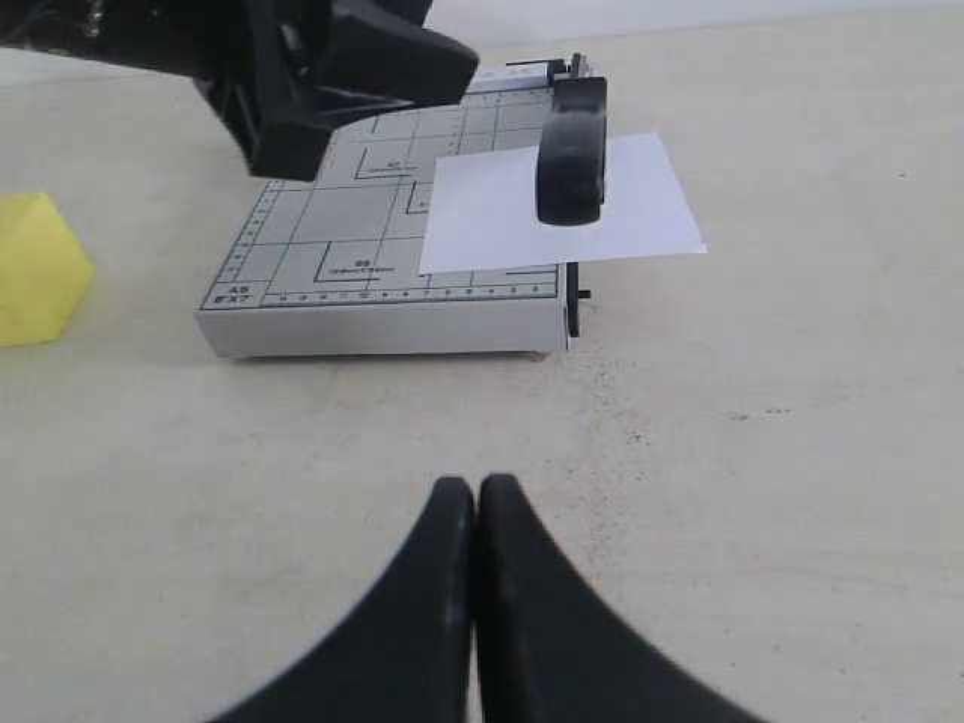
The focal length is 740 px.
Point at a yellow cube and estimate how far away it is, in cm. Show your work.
Position in the image: (45, 264)
Endpoints: (47, 196), (47, 341)
Apparent size = 341 - 196 = 145 px
Actual size ≈ 8.1 cm
Distance = focal length · actual size / apparent size = 740 · 8.1 / 145 = 41.3 cm
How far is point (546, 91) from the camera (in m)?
0.471
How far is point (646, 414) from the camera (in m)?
0.322
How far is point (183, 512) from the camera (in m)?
0.319
